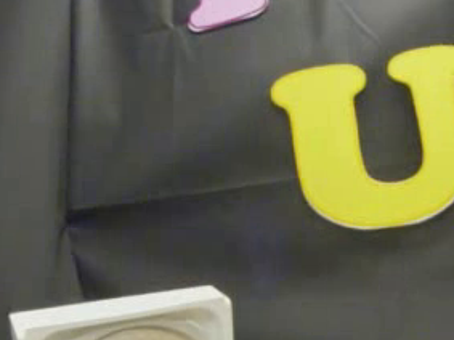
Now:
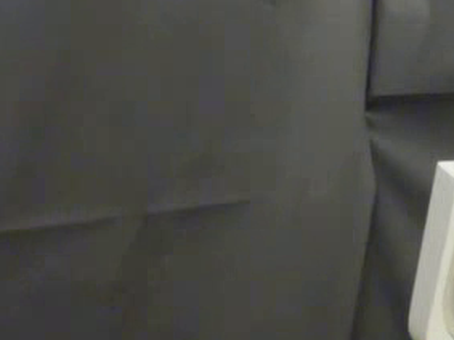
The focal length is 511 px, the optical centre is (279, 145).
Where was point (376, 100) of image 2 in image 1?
[75, 214]
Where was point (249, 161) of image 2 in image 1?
out of view
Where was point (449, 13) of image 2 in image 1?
[135, 115]
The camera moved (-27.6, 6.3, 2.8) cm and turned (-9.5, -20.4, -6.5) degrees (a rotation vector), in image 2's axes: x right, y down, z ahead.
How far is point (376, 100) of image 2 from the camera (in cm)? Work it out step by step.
In image 1: (75, 214)
Lens distortion: too large to triangulate
Depth by eye ~ 113.3 cm
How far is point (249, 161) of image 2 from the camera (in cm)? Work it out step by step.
In image 1: out of view, so can't triangulate
Depth by eye ~ 85.8 cm
